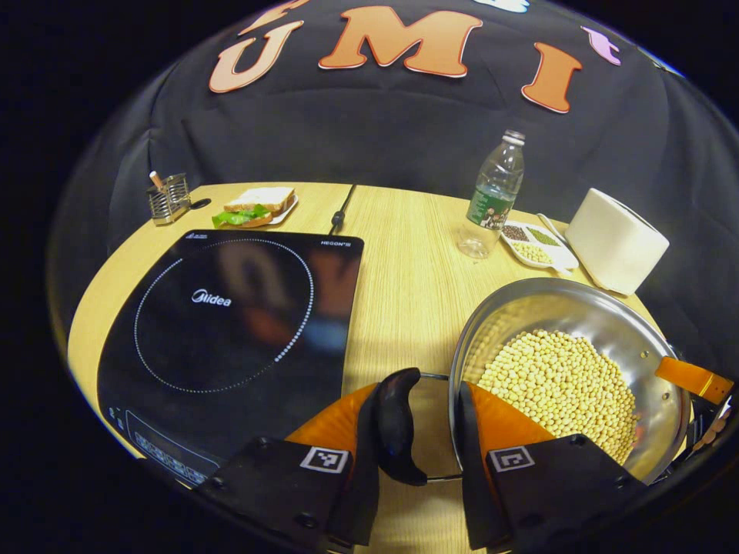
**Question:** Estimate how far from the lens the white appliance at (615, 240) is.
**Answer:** 232 mm

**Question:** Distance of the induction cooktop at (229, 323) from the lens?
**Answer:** 164 mm

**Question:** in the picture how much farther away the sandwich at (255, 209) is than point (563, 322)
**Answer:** 185 mm

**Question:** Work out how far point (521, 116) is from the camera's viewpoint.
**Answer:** 396 mm

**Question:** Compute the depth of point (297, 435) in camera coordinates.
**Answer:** 80 mm

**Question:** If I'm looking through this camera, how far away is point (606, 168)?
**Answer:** 395 mm

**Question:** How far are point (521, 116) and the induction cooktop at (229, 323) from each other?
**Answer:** 719 mm

